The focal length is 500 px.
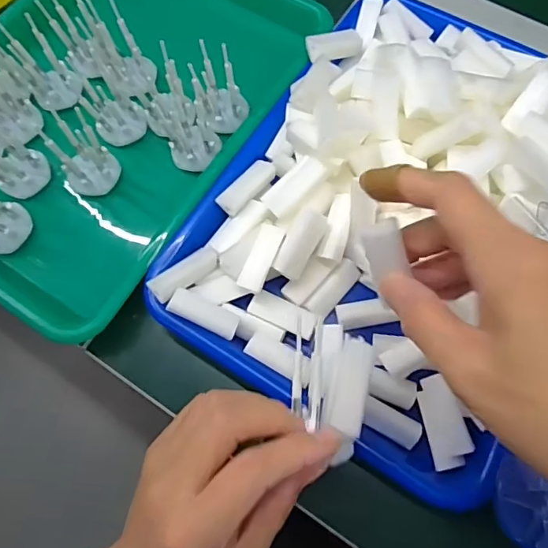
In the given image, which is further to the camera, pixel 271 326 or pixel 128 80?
pixel 128 80

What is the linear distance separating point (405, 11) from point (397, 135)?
0.134 meters

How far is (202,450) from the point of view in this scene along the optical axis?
0.242 m

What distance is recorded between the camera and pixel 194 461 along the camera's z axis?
9.56 inches

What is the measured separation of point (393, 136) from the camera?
0.320m

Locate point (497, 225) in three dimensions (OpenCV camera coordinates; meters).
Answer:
(0.085, -0.019, 0.182)

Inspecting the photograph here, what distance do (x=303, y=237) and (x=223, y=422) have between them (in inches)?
5.12

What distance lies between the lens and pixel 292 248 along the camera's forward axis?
0.325 m

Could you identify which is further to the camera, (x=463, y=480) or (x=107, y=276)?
(x=107, y=276)

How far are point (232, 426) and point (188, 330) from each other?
0.095 meters

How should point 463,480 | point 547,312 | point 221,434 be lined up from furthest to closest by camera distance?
1. point 463,480
2. point 221,434
3. point 547,312

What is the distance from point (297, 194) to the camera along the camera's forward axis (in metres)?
0.328

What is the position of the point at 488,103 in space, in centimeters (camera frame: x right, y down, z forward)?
(14.1, -11.2, 31.0)

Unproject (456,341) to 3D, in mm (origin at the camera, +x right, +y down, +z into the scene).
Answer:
(72, 26, 194)

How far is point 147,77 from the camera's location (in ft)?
1.378

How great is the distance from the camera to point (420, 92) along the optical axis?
0.305 meters

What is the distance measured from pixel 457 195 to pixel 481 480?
0.181 meters

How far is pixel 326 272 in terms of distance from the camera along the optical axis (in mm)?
341

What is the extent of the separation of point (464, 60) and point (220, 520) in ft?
1.066

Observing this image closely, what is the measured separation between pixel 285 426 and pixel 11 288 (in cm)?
23.0

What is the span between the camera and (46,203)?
1.289ft

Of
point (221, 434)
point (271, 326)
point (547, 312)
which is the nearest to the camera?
point (547, 312)

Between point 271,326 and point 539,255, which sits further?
point 271,326
